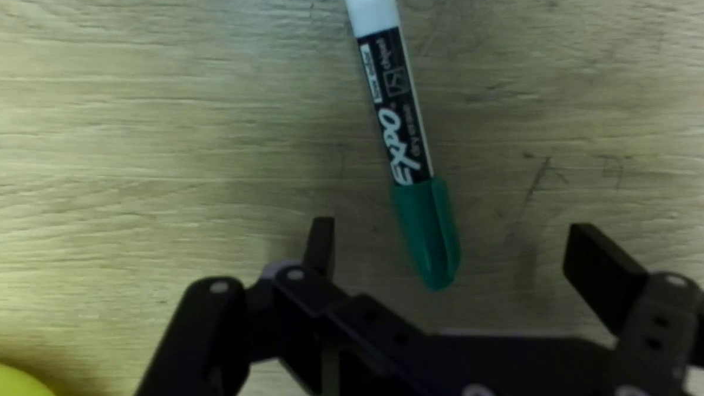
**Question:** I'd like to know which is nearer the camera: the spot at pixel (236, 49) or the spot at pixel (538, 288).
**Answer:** the spot at pixel (236, 49)

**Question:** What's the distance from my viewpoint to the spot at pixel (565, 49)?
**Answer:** approx. 6.9 inches

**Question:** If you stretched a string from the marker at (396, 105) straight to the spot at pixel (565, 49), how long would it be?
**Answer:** approx. 2.9 inches

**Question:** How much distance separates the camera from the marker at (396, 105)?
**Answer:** approx. 6.8 inches

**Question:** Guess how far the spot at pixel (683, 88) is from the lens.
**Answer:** approx. 7.1 inches

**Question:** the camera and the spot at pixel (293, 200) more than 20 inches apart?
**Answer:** nope

